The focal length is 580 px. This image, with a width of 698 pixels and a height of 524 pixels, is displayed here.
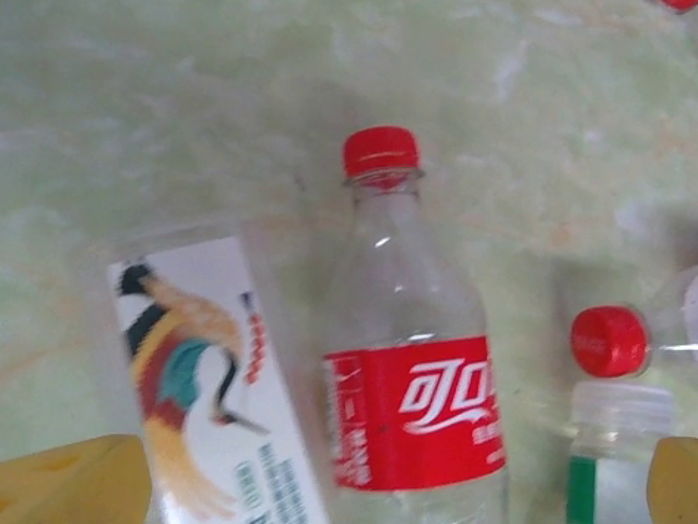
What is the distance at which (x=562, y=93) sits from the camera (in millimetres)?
296

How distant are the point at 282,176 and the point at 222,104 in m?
0.04

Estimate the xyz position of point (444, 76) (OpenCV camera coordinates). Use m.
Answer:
(0.047, -0.091, 0.280)

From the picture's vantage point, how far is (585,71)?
30.2 cm

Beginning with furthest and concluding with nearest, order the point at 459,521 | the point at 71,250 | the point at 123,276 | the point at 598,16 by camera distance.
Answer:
the point at 598,16 → the point at 71,250 → the point at 459,521 → the point at 123,276

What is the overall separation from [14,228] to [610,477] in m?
0.25

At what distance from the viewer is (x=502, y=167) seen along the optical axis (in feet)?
0.91

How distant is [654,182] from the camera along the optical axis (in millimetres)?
300

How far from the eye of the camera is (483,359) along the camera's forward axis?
0.20 meters

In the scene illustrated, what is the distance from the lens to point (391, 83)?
27.3 centimetres

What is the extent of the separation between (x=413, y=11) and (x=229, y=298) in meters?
0.19

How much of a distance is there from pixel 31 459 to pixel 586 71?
1.010 ft

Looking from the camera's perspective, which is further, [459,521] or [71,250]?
[71,250]

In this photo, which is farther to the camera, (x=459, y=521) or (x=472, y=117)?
(x=472, y=117)

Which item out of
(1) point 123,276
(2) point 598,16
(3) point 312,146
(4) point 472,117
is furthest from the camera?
(2) point 598,16

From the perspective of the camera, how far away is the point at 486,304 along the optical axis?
26.3cm

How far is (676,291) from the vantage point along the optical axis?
9.85 inches

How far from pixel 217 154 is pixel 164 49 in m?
0.05

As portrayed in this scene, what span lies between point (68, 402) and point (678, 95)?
338 millimetres

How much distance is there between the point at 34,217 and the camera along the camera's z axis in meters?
0.23

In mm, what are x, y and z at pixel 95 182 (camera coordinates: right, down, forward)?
(-99, -31, 234)

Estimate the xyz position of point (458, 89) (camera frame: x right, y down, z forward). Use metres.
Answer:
(0.054, -0.085, 0.281)

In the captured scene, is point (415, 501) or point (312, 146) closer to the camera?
point (415, 501)
